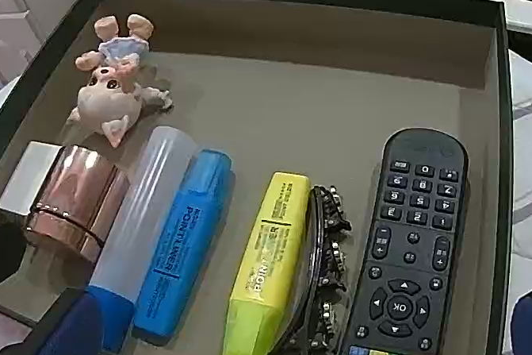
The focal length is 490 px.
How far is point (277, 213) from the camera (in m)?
0.245
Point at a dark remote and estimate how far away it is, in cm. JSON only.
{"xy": [389, 353], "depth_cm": 20.0}
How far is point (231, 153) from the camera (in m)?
0.284
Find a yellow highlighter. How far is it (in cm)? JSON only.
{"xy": [266, 273], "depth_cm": 22.5}
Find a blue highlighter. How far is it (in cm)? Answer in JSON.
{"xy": [191, 223], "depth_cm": 24.3}
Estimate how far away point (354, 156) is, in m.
0.277
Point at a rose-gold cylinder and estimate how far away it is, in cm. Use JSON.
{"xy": [85, 187], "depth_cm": 23.1}
